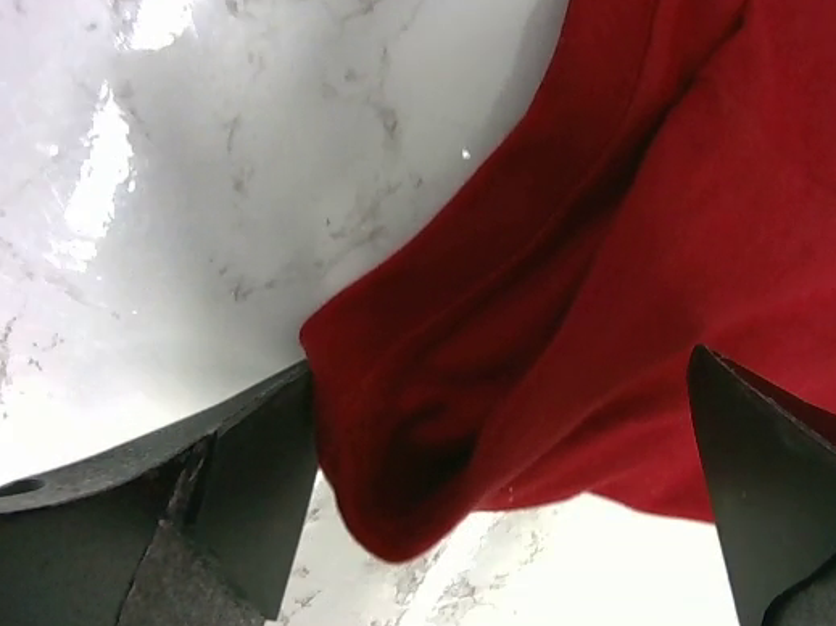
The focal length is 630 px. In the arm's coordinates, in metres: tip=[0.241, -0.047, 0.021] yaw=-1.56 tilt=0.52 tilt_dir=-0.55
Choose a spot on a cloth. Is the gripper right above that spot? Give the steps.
Cloth: pixel (757, 166)
Where the gripper would land: (504, 369)
Error right in the image ≈ 0.057 m
Error up in the image ≈ 0.045 m
Image right, in the arm's axes = (cos(yaw), sin(yaw)) = (cos(-1.56), sin(-1.56)) = (0.011, -1.000)
Image up, in the arm's axes = (-sin(yaw), cos(yaw)) = (1.000, 0.011)
Move = error right · image right + error up · image up = 0.057 · (0.011, -1.000) + 0.045 · (1.000, 0.011) = (0.046, -0.057) m
Target = tip + move = (0.241, -0.047) + (0.046, -0.057) = (0.287, -0.104) m
Length of the move = √(0.046² + (-0.057)²) = 0.073 m
Lined up (within 0.02 m)? 0.073 ≥ 0.02, so no
